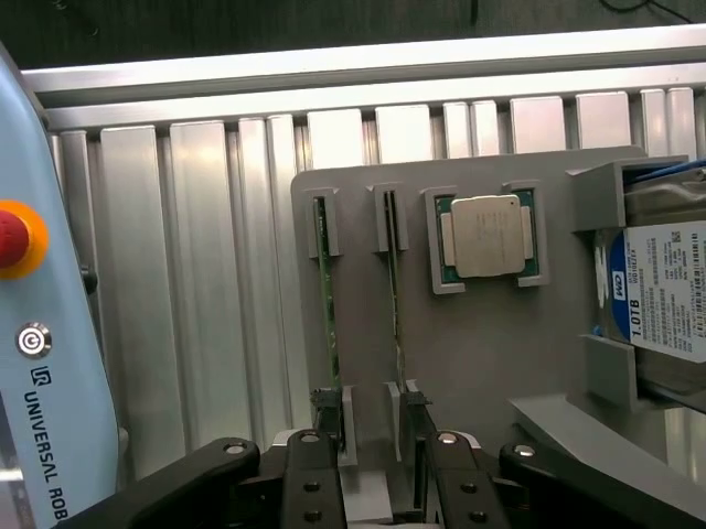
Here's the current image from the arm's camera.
depth reading for point (663,130) = 25.8 centimetres.
the grey holder near (498,352) range from camera = 25.0 centimetres.
depth of point (230,341) = 25.1 centimetres.
deeper object, point (563,475) vs point (385,454) = Point (385,454).
measured distance point (230,341) to the grey holder near (498,352) = 15.5 centimetres.
estimated depth of point (321,332) = 24.8 centimetres.
viewer distance to point (67,201) = 24.6 centimetres.
